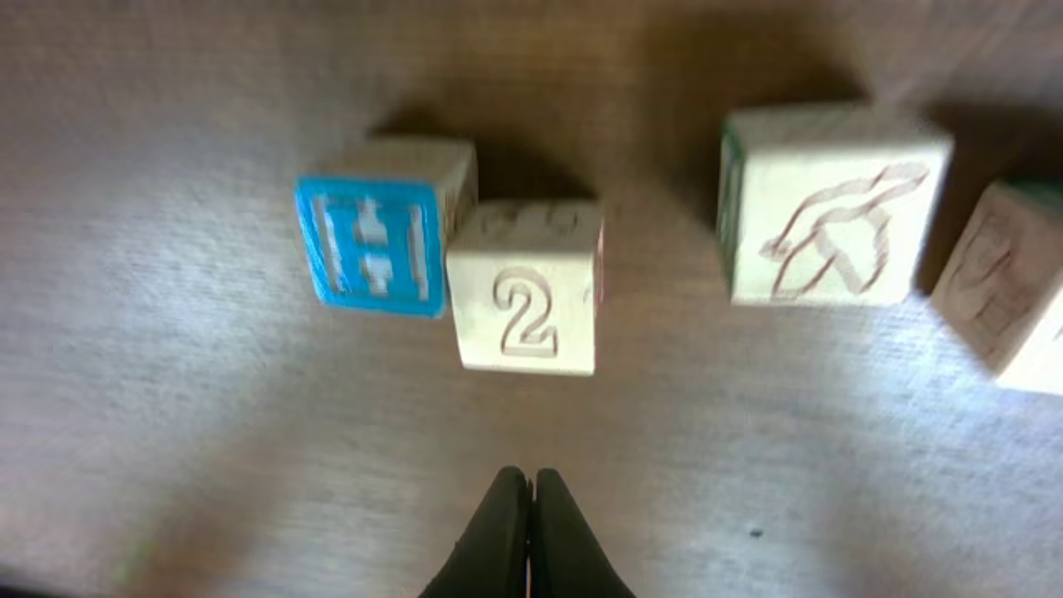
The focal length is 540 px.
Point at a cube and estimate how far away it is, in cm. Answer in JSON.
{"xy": [525, 249], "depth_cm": 10.8}
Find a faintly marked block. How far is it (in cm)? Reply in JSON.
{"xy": [832, 168], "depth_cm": 8.7}
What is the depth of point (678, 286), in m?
0.136
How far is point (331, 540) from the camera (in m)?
0.224
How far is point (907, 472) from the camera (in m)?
0.152
